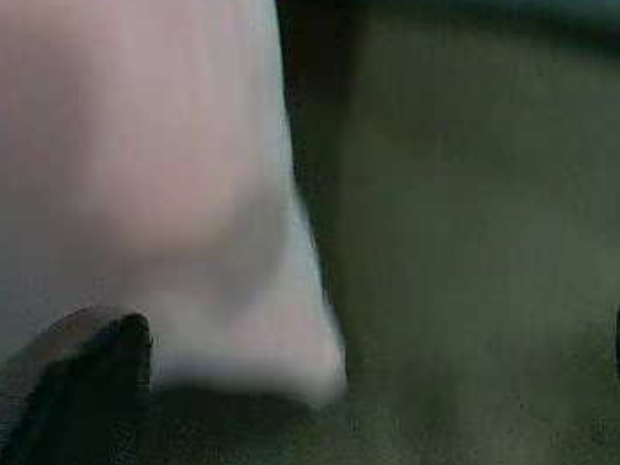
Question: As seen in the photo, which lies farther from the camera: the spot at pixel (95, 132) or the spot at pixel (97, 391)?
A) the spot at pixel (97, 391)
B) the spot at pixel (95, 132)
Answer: B) the spot at pixel (95, 132)

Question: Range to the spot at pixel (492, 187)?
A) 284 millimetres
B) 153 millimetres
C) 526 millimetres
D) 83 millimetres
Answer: A) 284 millimetres

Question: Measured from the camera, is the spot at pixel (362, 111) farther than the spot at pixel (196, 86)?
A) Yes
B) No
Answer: A) Yes

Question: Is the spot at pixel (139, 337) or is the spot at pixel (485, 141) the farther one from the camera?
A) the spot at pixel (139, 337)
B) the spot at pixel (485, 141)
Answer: B) the spot at pixel (485, 141)

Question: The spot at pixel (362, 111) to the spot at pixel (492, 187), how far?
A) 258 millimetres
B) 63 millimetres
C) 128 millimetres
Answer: B) 63 millimetres

